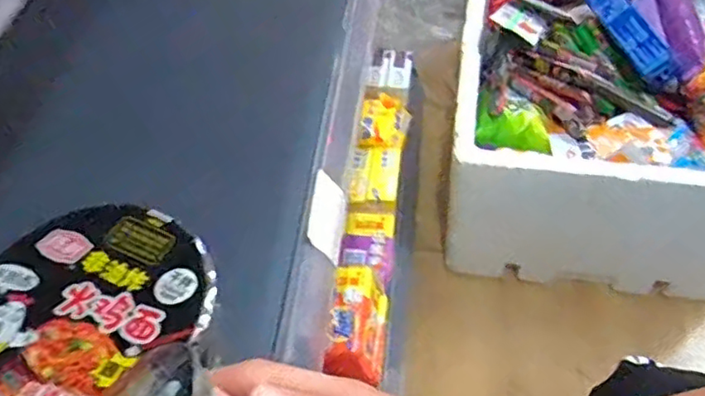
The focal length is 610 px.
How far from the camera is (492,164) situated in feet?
2.59

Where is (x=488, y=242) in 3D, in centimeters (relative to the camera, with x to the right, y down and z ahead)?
(21.2, 6.9, 93.1)

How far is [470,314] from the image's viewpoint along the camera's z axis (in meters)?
1.00

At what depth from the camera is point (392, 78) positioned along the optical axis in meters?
0.97

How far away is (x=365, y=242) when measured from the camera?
2.606ft

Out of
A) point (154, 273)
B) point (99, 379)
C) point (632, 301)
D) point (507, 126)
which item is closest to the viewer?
point (99, 379)

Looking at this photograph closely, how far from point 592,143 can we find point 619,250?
0.557 ft

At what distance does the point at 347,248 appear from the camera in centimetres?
79.3

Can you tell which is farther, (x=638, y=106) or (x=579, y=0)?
(x=579, y=0)

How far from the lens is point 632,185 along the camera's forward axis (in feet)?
2.44

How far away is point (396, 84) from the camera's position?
38.08 inches

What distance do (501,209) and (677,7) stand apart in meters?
0.40

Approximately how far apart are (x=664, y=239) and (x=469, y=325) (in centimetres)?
33.7

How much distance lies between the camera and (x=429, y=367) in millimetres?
1036

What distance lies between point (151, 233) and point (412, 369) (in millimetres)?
777

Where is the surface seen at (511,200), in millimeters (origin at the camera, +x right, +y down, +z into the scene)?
(226, 3, 845)

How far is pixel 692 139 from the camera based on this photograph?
0.84 m

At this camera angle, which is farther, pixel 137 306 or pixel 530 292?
pixel 530 292

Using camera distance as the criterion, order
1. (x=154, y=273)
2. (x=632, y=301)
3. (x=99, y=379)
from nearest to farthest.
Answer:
1. (x=99, y=379)
2. (x=154, y=273)
3. (x=632, y=301)

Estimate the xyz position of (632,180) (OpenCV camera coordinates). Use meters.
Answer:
(0.350, -0.022, 0.737)

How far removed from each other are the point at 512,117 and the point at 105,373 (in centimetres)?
68.2

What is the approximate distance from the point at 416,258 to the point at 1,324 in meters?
0.74

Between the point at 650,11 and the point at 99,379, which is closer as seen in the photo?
the point at 99,379
